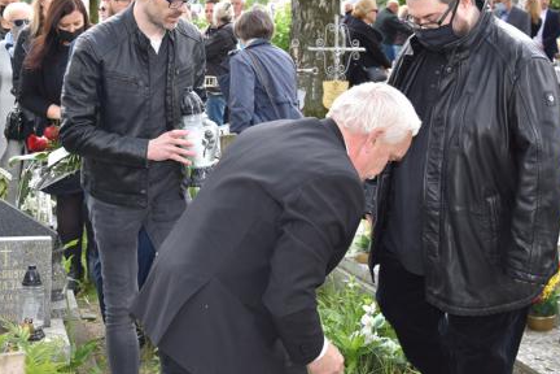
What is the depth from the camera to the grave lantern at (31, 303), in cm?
463.3
